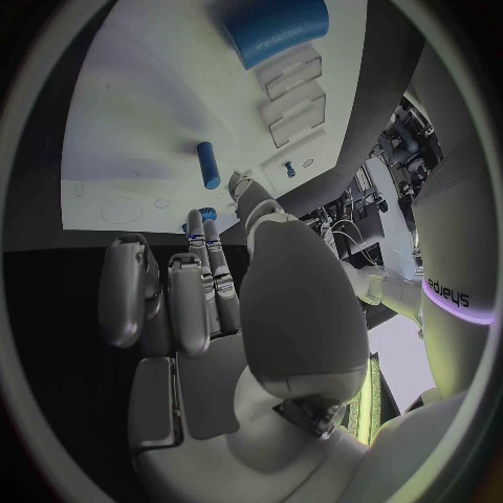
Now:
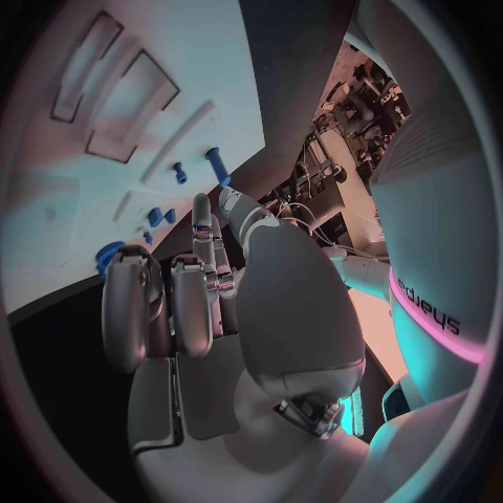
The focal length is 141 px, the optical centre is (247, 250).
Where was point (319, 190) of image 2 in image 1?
[361, 216]
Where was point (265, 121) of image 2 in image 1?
[341, 148]
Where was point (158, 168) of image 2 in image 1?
[277, 160]
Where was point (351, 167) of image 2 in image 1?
[393, 198]
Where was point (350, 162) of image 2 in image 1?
[393, 193]
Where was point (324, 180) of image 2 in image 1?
[366, 207]
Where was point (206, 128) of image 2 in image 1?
[313, 145]
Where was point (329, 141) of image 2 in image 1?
[374, 169]
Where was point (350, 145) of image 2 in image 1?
[394, 175]
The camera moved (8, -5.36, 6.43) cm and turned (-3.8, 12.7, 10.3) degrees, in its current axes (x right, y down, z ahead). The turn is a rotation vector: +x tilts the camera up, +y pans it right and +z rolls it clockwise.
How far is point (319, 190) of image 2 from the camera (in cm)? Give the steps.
In image 1: (361, 216)
Lens distortion: too large to triangulate
Estimated depth: about 134.3 cm
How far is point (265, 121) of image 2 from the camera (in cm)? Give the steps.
In image 1: (341, 148)
Lens distortion: too large to triangulate
Estimated depth: about 18.3 cm
